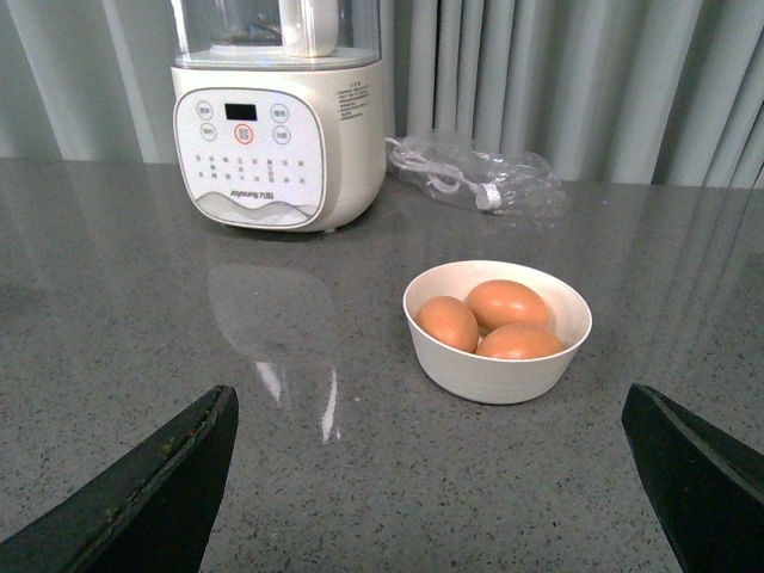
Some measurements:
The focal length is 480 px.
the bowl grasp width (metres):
0.106
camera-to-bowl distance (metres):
0.273
